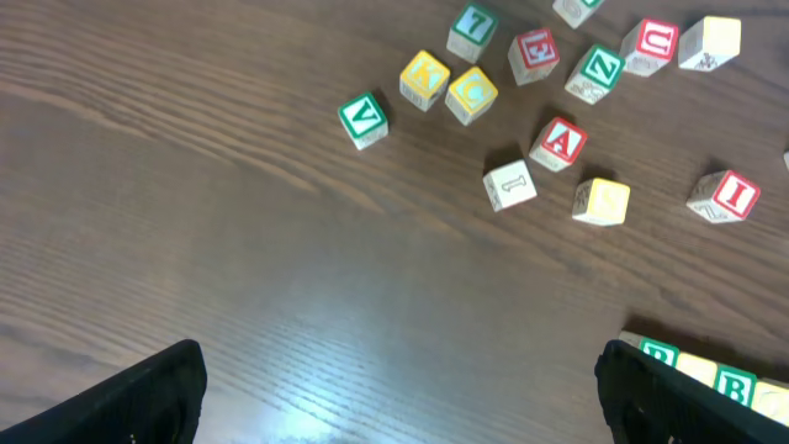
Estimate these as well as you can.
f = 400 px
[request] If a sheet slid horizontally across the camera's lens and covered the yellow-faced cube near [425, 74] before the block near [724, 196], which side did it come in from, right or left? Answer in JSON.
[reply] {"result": "left"}
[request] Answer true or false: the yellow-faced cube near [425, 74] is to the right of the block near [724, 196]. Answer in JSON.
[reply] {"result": "false"}
